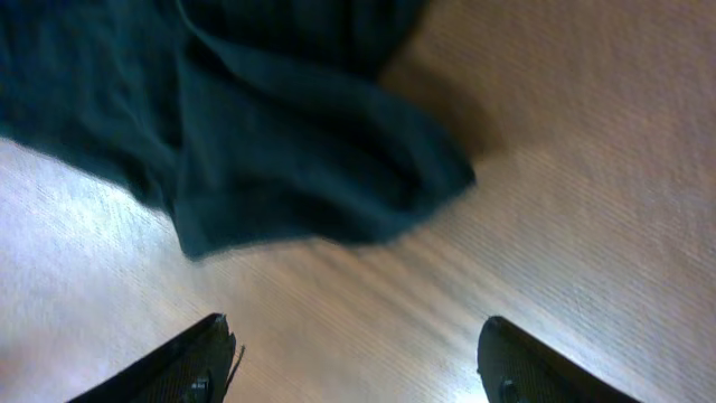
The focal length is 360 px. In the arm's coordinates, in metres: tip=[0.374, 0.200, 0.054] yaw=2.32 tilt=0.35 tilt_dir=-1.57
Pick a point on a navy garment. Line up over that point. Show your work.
Navy garment: at (209, 100)
Where the gripper would land: (394, 255)
Error right in the image ≈ -0.064 m
Error up in the image ≈ 0.063 m
Image right, in the arm's axes = (cos(yaw), sin(yaw)) = (cos(2.32), sin(2.32)) = (-0.681, 0.732)
Image up, in the arm's axes = (-sin(yaw), cos(yaw)) = (-0.732, -0.681)
Move = error right · image right + error up · image up = -0.064 · (-0.681, 0.732) + 0.063 · (-0.732, -0.681) = (-0.003, -0.090) m
Target = tip + move = (0.374, 0.200) + (-0.003, -0.090) = (0.371, 0.110) m
Distance to move = √((-0.003)² + (-0.090)²) = 0.090 m
Lined up before the move (within 0.02 m)? 0.090 ≥ 0.02, so no
